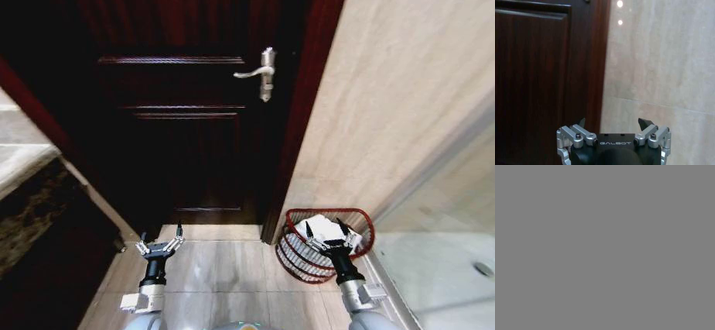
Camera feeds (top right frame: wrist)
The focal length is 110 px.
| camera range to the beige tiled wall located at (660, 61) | 37 cm. |
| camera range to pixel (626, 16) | 37 cm. |
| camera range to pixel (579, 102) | 51 cm. |
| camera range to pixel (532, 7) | 51 cm. |
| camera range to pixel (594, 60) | 37 cm. |
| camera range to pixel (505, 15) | 52 cm. |
